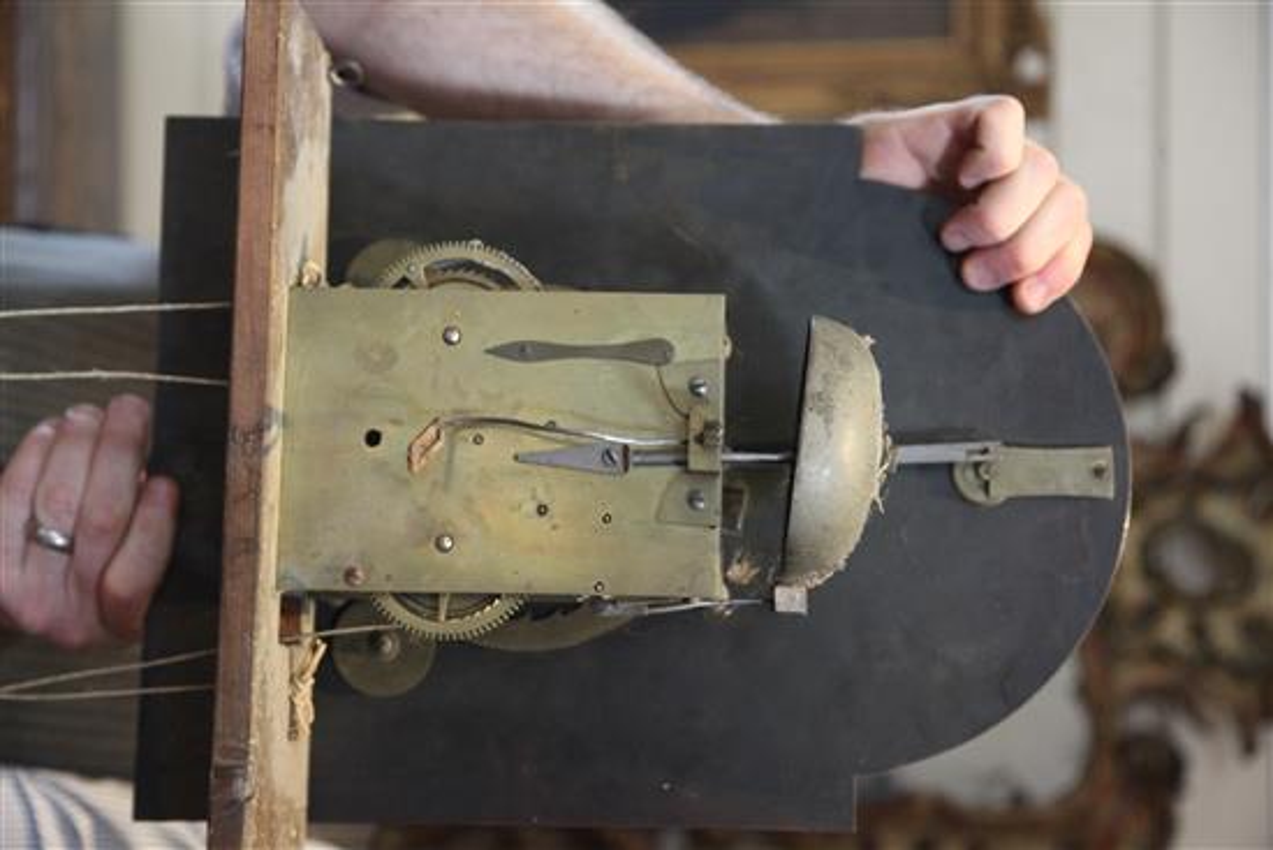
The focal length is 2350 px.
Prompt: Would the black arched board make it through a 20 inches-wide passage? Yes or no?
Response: yes

